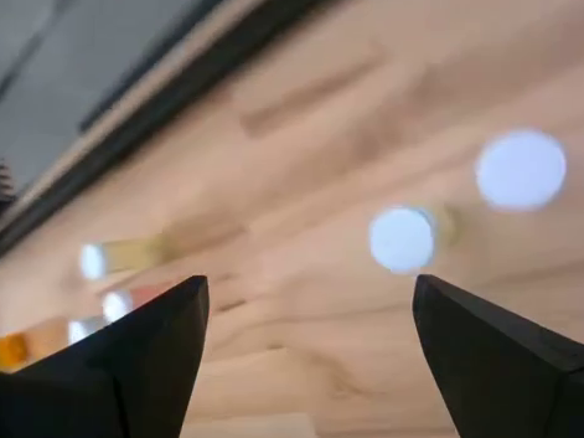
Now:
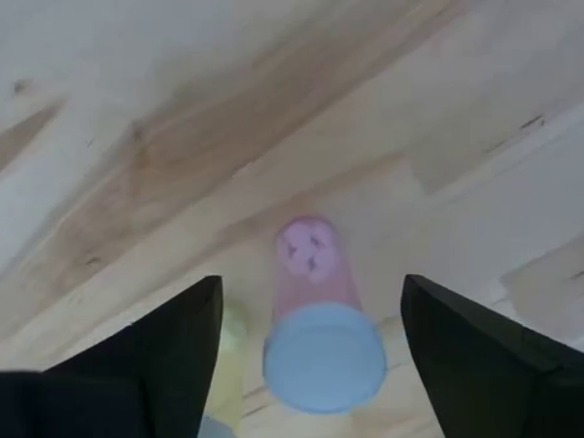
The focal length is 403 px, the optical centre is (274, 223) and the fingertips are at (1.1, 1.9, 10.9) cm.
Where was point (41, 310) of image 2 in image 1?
[325, 185]
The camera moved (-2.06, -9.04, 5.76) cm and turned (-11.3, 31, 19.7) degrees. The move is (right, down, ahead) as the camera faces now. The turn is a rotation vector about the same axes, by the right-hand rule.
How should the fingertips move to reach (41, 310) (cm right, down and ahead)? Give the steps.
In image 1: (325, 185)
Lens distortion: small
Corrected for the turn = (325, 185) rotated by (11.3, -31, -19.7) degrees = (63, 118)
Disparity in y = 118 - 310 = -192 px
Pixels from centre = 118 - 223 = -105 px
Depth = (focal length · move down - pixels from centre · move ahead) / disparity = (403 · (-9.04) - (-105) · 5.76) / (-192) = (-3643.12 - (-604.8)) / (-192) = -3038.32 / (-192) = 15.8 cm
Right of the camera = (x - centre x) · depth / focal length = (41 - 274) · 15.8 / 403 = -9.1 cm
Down from the camera = (y - centre y) · depth / focal length = (310 - 223) · 15.8 / 403 = 3.4 cm
Offset = (right, down, depth) - fingertips = (-9.1, 3.4, 15.8) - (1.1, 1.9, 10.9) = (-10.2, 1.5, 4.9) cm
Between the fingers? no
